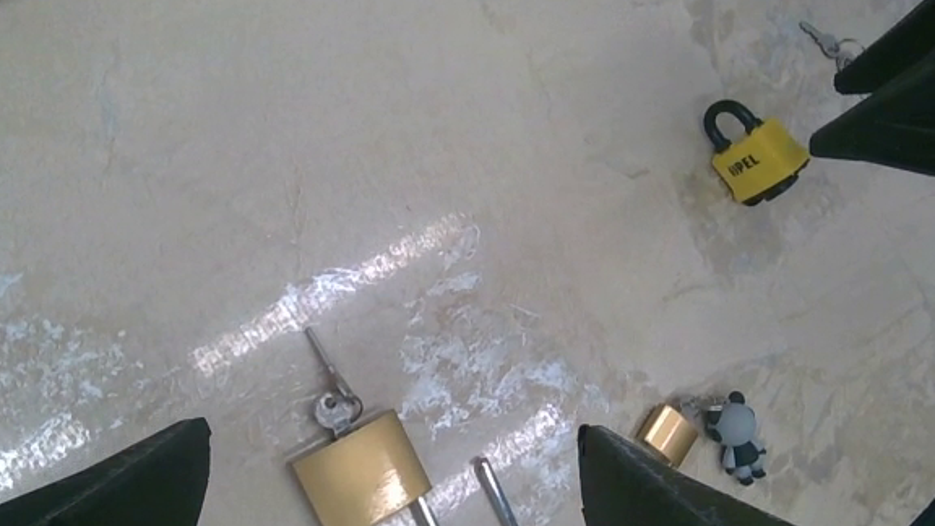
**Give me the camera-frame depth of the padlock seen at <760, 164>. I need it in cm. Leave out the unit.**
39.0

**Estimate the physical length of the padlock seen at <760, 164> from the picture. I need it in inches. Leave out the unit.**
2.9

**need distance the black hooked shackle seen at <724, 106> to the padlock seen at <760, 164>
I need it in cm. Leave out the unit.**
5.7

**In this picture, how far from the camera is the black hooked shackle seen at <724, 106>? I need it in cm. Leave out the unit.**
42.0

